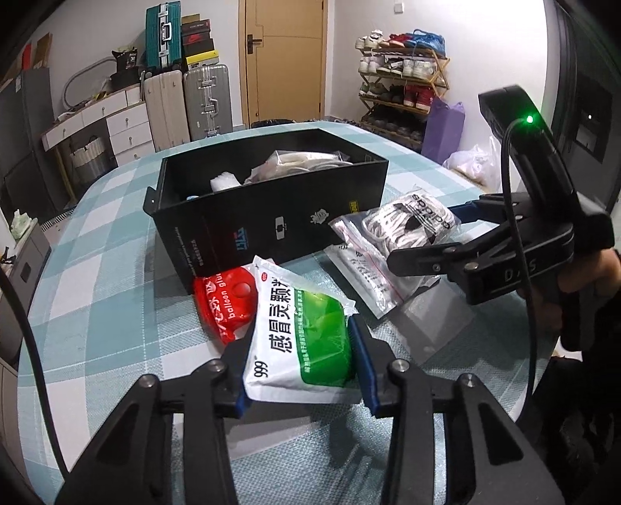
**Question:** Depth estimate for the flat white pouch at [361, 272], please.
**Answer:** Close to 16.3 centimeters.

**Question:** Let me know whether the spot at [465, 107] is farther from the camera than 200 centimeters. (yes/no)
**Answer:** no

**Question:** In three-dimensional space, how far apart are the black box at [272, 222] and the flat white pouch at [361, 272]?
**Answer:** 7.1 centimeters or so.

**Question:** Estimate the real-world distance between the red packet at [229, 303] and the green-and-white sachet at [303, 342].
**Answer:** Around 6.0 centimeters, point to point.

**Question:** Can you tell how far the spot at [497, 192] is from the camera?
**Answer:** It's about 102.9 centimeters away.

